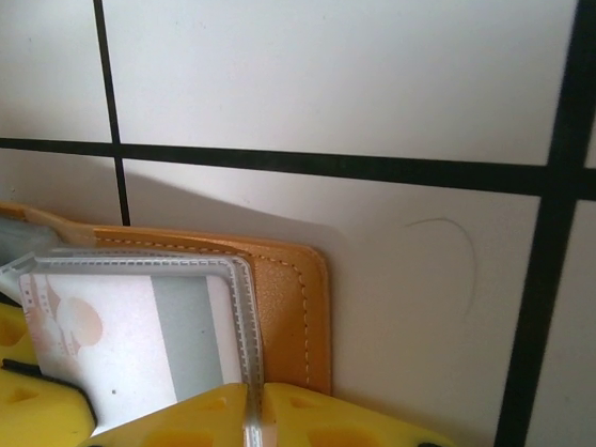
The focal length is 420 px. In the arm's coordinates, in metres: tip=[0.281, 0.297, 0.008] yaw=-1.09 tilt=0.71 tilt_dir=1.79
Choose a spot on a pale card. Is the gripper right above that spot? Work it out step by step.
Pale card: pixel (137, 339)
Spot straight below the gripper: (263, 403)
Error right in the image ≈ -0.027 m
Error up in the image ≈ 0.012 m
Image right, in the arm's axes = (cos(yaw), sin(yaw)) = (cos(-1.09), sin(-1.09)) = (0.462, -0.887)
Image up, in the arm's axes = (-sin(yaw), cos(yaw)) = (0.887, 0.462)
Move = error right × image right + error up × image up = -0.027 × (0.462, -0.887) + 0.012 × (0.887, 0.462) = (-0.002, 0.029) m
Target = tip + move = (0.281, 0.297) + (-0.002, 0.029) = (0.279, 0.326) m
Distance to move = √((-0.002)² + 0.029²) = 0.029 m
Lined up (within 0.02 m)? 0.029 ≥ 0.02, so no
